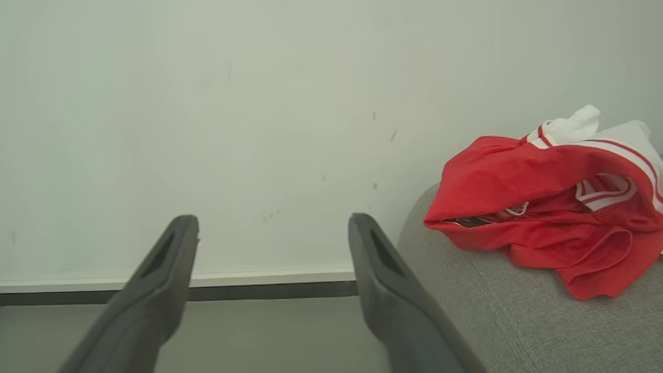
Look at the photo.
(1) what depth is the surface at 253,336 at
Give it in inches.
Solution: The distance between the camera and the surface at 253,336 comes out to 27.1 inches.
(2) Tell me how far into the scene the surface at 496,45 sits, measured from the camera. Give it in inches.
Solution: The distance between the lens and the surface at 496,45 is 23.2 inches.
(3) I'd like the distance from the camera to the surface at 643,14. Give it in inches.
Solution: From where the picture was taken, the surface at 643,14 is about 22.7 inches away.
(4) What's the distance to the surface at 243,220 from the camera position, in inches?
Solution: Judging by eye, the surface at 243,220 is 27.3 inches from the camera.
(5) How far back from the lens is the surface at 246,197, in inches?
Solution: In this image, the depth of the surface at 246,197 is roughly 26.6 inches.
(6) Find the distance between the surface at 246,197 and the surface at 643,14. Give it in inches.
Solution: Between the surface at 246,197 and the surface at 643,14, the distance is 25.9 inches.
